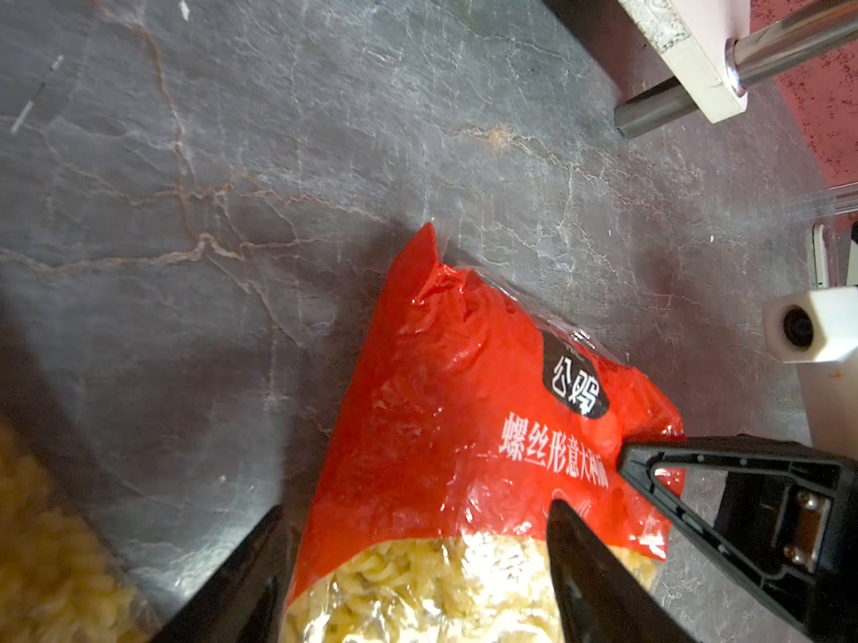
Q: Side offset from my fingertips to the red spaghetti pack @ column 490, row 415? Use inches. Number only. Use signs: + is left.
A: -1.0
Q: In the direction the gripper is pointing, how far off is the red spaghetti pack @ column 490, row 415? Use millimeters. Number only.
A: 36
